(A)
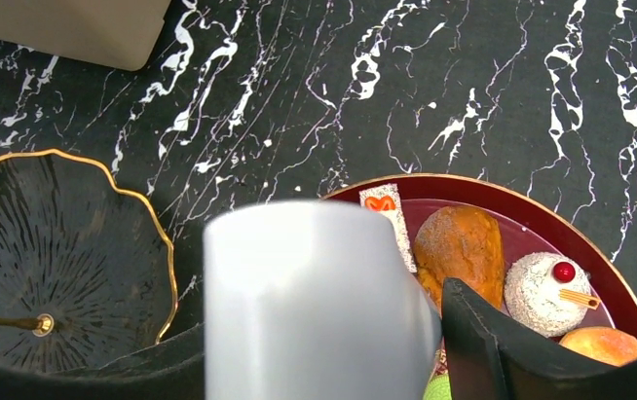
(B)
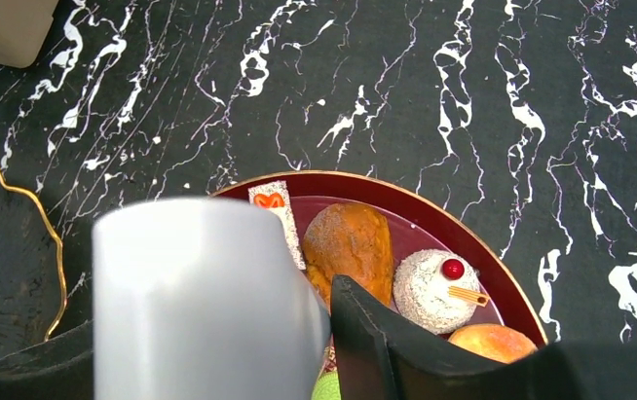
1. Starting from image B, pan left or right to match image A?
Left
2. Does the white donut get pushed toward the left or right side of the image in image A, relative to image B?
Right
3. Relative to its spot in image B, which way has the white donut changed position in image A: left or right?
Right
